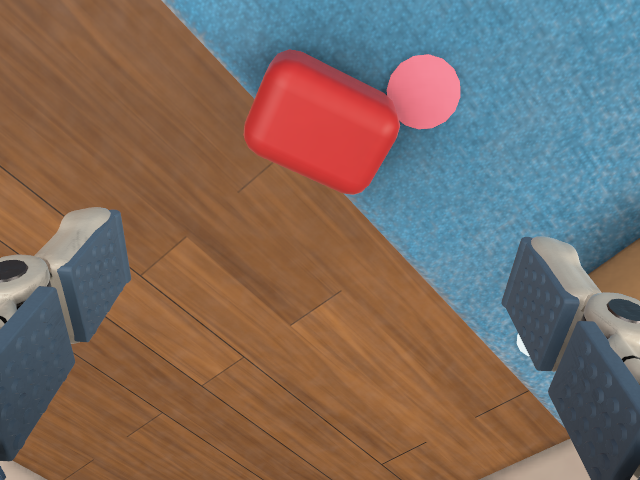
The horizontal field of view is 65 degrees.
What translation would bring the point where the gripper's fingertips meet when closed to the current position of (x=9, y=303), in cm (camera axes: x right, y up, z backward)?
(-6.0, -0.8, 4.2)

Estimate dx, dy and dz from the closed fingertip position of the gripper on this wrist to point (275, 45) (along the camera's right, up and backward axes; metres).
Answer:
(-0.023, 0.104, -0.118)

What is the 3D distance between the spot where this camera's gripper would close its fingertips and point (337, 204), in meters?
1.03

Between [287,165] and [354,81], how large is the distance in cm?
5.3

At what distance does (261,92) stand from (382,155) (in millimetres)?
64

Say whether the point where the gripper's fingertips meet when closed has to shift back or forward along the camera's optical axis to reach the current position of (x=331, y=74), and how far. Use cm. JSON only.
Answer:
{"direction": "forward", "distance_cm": 9.7}

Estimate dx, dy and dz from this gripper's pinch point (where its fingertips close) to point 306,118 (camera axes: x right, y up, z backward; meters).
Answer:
(-0.006, 0.060, -0.091)

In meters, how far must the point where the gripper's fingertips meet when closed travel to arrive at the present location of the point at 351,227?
1.06

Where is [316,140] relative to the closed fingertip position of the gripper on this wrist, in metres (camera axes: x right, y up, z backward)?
(-0.001, 0.051, -0.097)

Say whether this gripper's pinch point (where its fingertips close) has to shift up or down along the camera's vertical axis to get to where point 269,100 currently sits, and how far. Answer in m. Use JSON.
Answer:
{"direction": "up", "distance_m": 0.068}

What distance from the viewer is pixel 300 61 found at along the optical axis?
0.754ft

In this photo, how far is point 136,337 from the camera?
1.40 metres

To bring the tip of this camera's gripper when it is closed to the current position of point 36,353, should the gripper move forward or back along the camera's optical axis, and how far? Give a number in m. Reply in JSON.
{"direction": "back", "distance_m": 0.041}

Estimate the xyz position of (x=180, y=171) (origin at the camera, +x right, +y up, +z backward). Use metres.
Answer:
(-0.314, 0.154, -1.133)

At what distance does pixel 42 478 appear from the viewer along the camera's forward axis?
173.6 cm

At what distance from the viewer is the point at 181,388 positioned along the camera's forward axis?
1.50m

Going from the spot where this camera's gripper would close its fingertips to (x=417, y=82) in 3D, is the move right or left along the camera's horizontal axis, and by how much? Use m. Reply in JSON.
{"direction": "right", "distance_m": 0.051}

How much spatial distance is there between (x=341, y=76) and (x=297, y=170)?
0.163 ft

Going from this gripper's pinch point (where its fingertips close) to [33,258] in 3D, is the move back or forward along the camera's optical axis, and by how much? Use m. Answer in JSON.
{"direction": "back", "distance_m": 0.030}

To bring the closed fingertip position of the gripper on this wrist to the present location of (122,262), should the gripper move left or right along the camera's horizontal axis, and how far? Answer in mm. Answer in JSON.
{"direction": "left", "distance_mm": 54}
